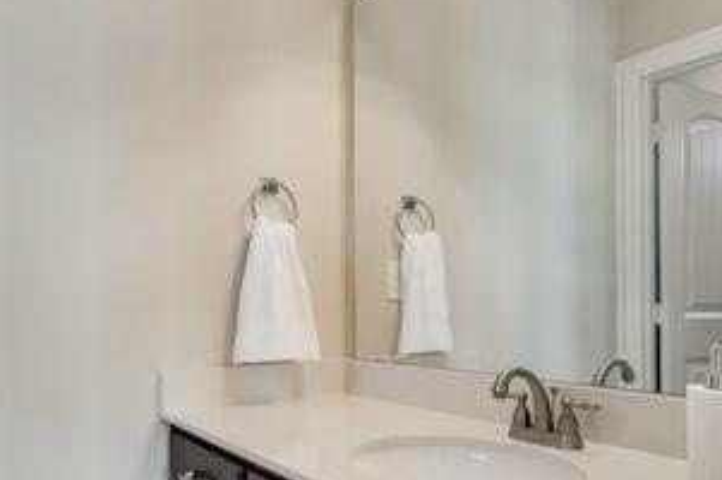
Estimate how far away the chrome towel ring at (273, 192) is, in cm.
169.6
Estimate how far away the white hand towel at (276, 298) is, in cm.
159.3
